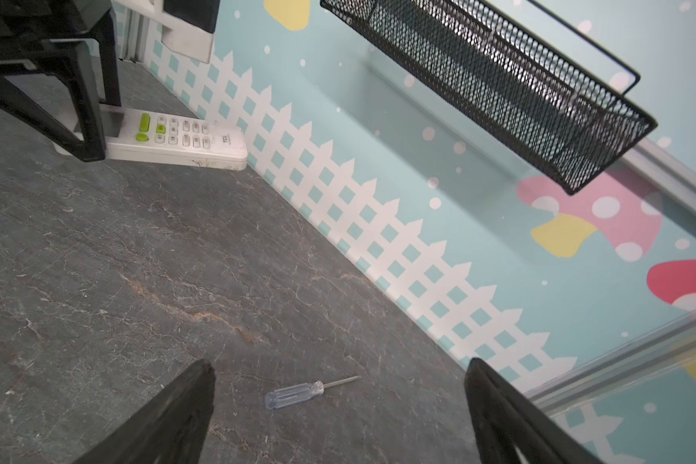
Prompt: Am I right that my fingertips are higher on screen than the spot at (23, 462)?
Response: Yes

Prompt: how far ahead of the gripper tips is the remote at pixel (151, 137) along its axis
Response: About 172 millimeters

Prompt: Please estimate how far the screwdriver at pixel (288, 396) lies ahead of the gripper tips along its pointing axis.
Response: About 132 millimeters

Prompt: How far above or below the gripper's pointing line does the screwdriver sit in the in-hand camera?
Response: Down 217 millimeters

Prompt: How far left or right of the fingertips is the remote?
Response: Left 155 millimeters

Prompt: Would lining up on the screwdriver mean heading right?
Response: No

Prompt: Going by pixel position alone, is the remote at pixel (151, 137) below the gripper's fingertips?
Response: No

